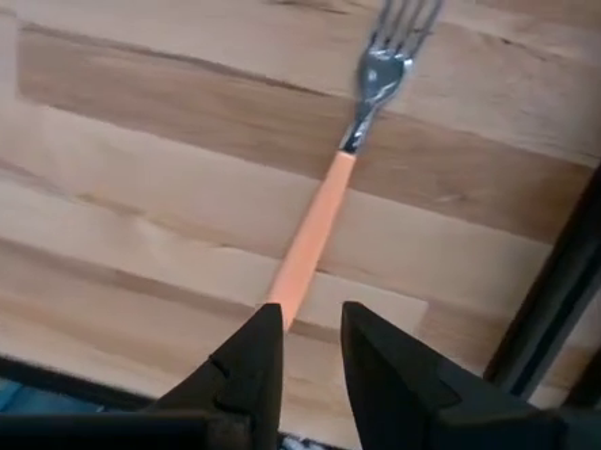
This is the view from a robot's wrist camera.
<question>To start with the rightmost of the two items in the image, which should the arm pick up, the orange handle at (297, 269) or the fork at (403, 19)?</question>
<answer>the fork</answer>
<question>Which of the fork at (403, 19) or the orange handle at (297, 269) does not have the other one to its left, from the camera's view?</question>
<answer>the orange handle</answer>
